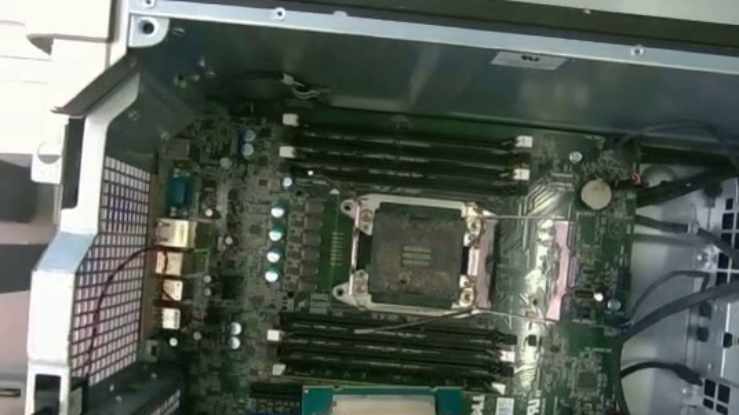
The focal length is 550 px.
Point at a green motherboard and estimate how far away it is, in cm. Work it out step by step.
Location: (377, 247)
Endpoints: (181, 310), (618, 324)
Apparent size = sqrt((618 - 181)^2 + (324 - 310)^2) = 437 px
Physical size ≈ 28.7 cm
Distance from the camera = focal length * physical size / apparent size = 550 * 28.7 / 437 = 36.1 cm
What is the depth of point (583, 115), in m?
0.326
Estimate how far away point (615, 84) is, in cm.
26.4
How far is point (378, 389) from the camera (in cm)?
15.7
